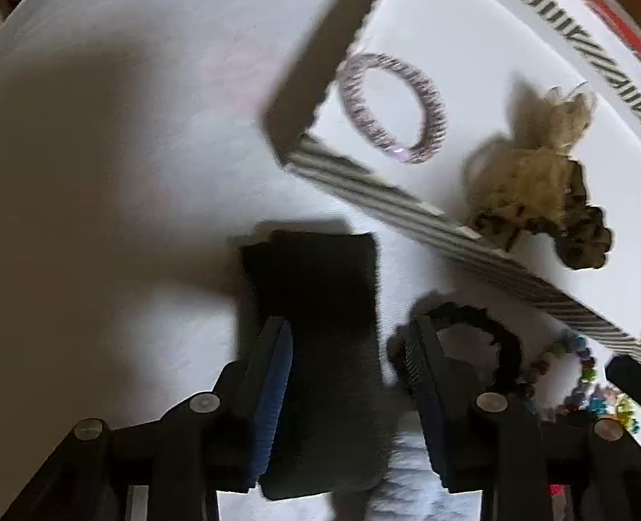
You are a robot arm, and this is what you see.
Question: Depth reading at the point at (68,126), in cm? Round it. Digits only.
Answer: 14

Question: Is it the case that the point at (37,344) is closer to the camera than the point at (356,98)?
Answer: Yep.

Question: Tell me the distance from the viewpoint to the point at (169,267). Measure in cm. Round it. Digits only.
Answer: 15

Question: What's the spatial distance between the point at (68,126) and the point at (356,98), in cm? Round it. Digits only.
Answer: 14

